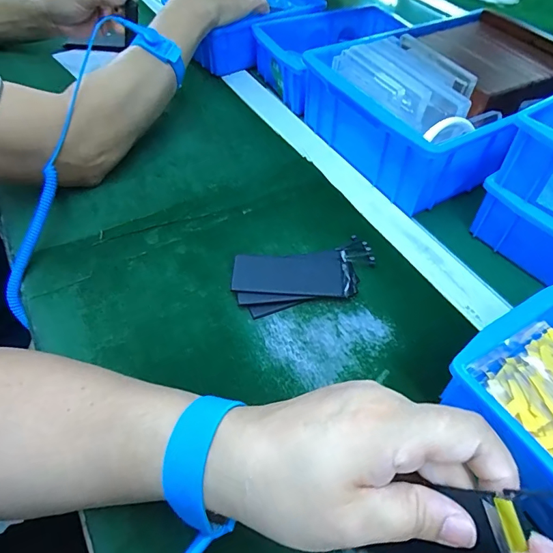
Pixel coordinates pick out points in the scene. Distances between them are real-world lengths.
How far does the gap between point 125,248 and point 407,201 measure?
26.5 cm

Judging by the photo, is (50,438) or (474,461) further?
(50,438)

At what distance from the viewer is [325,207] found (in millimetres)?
404

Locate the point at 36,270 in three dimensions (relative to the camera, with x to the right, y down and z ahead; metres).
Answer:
(-0.200, -0.005, 0.352)

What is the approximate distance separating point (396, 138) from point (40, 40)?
1.692 ft

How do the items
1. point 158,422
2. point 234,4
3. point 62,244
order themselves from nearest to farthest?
point 158,422, point 62,244, point 234,4

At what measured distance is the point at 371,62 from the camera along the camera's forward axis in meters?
0.447

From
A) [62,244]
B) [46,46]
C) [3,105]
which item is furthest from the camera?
[46,46]

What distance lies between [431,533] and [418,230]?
27.8 cm

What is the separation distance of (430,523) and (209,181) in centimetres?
35.3

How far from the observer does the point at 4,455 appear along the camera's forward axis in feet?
0.669

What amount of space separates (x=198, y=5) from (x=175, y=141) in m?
0.156

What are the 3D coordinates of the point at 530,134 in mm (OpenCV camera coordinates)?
(185, -104, 301)

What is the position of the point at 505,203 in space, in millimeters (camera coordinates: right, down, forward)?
(190, -61, 344)

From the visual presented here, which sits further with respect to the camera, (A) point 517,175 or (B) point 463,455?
(A) point 517,175

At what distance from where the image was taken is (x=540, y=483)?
0.699ft

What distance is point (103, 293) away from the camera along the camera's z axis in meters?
0.338

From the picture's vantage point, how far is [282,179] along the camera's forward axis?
0.431 meters

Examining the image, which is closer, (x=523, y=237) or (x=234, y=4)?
(x=523, y=237)

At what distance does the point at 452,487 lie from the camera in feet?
0.571

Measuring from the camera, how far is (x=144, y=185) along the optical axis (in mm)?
417

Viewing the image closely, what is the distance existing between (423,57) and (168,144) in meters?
0.293

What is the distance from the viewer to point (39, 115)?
347mm
